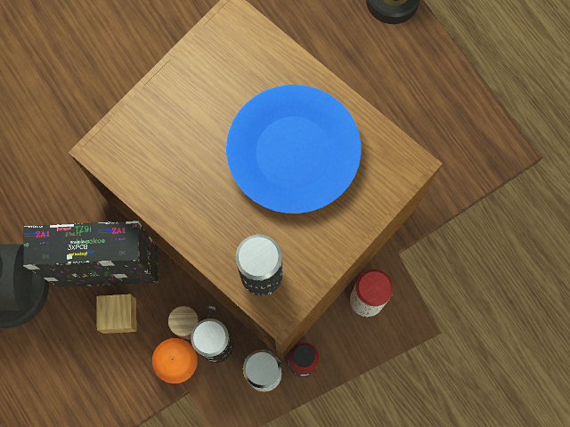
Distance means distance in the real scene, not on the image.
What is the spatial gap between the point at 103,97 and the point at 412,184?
57.5 centimetres

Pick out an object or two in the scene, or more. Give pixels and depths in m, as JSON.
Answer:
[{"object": "block", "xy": [116, 313], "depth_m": 1.353}, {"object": "plate", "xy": [293, 149], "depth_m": 1.194}]

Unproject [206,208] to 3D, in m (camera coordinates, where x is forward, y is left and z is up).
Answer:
(1.179, 0.103, 0.006)

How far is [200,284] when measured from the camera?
1405mm

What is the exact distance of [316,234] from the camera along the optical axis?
1.171 metres

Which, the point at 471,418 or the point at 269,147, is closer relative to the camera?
the point at 269,147

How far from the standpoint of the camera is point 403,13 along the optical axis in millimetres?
1483

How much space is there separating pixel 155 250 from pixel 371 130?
406 millimetres

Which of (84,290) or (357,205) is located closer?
(357,205)

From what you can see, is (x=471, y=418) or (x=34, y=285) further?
(x=471, y=418)

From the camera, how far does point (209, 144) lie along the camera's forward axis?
120.0 centimetres

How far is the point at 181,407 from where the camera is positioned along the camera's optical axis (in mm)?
2219

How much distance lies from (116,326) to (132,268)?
0.387 ft

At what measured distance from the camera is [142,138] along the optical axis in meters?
1.202

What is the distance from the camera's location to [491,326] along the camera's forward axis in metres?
2.262

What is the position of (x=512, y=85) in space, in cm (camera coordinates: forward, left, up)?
(241.0, -60.6, 34.1)

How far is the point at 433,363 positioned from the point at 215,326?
110.2 centimetres

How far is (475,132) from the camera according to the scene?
147.1 centimetres
